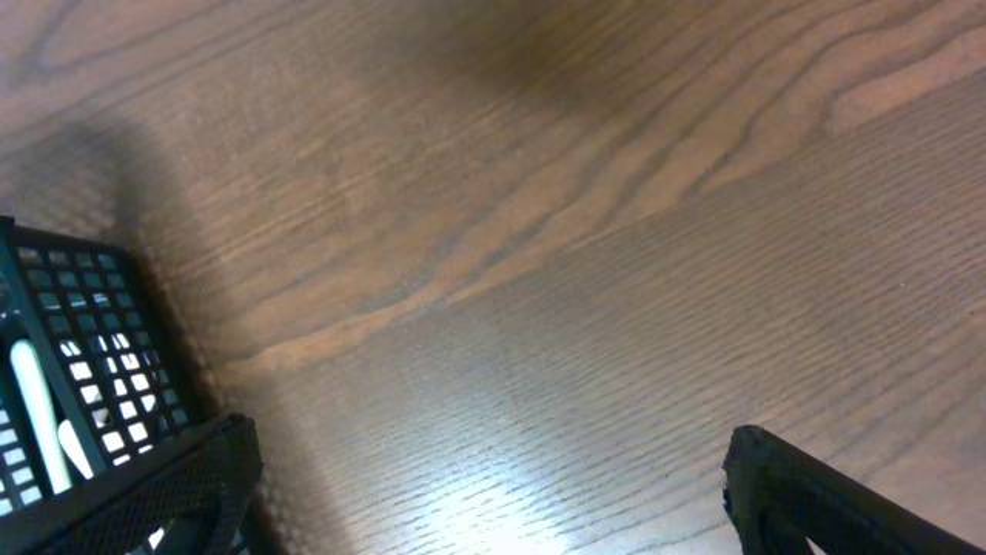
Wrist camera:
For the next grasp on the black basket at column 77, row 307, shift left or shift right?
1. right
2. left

2

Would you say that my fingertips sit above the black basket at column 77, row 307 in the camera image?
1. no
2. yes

1

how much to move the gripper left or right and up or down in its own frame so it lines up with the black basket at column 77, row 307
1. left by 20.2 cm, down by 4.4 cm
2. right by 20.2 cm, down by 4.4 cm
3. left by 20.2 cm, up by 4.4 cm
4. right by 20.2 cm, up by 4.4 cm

1

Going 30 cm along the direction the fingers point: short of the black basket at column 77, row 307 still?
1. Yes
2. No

2

